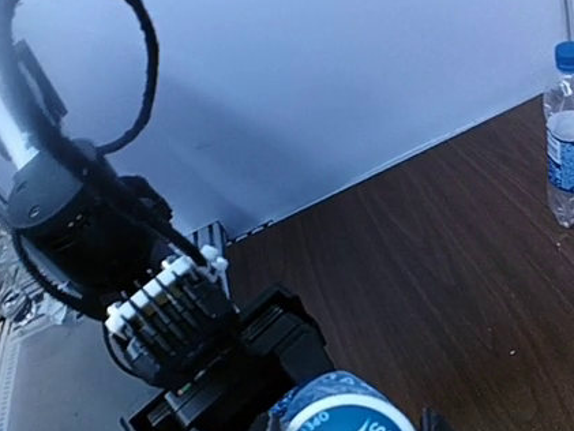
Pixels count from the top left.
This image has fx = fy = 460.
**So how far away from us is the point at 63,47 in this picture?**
Roughly 548 mm.

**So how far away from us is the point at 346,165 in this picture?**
Roughly 762 mm.

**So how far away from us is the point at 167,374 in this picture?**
Roughly 133 mm.

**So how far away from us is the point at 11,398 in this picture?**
Roughly 674 mm.

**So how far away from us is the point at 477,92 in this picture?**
Roughly 728 mm.

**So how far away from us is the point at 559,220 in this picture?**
Roughly 495 mm.

